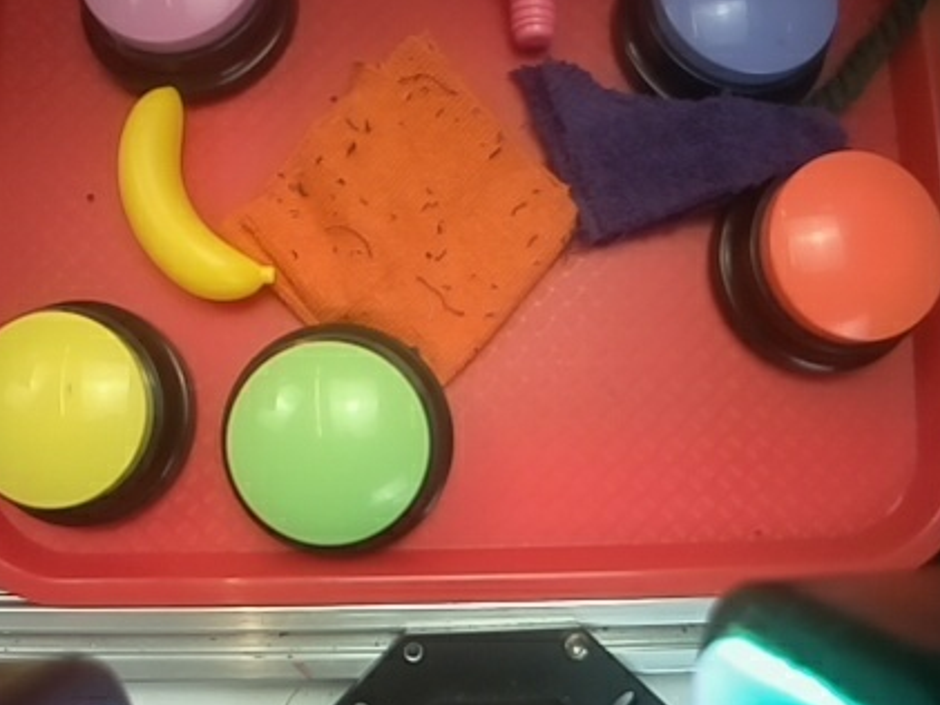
**Question:** Quick check: width of the green button at <333, 440>? No need to be exact.
**Answer:** 8cm.

**Question:** Find the real distance, not the image one, between the green button at <333, 440> and the banana at <173, 201>. No need to be exact.
**Answer:** 11cm.

**Question:** Let me check the distance from the dark blue cloth at <668, 141> to the tray at <646, 494>. No need to be exact.
**Answer:** 13cm.

